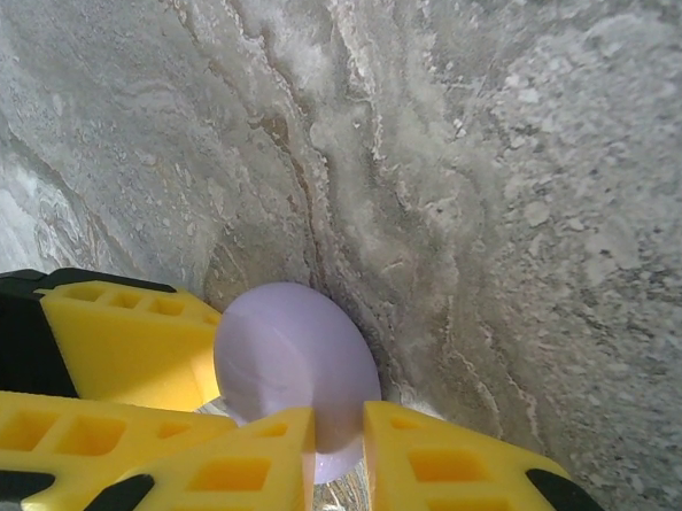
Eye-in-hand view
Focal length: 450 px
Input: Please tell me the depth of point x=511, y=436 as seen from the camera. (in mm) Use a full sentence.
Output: The estimated depth of point x=511, y=436 from the camera is 88 millimetres.
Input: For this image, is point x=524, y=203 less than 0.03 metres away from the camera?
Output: nope
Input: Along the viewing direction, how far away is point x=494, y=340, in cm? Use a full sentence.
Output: Point x=494, y=340 appears at a camera distance of 8.5 centimetres.
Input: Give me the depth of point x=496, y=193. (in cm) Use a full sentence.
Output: The camera sees point x=496, y=193 at a depth of 7.9 centimetres.
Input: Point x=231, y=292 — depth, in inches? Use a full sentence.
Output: The z-distance from the camera to point x=231, y=292 is 5.5 inches.
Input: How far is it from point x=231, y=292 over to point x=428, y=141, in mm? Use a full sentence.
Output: The distance from point x=231, y=292 to point x=428, y=141 is 82 millimetres.
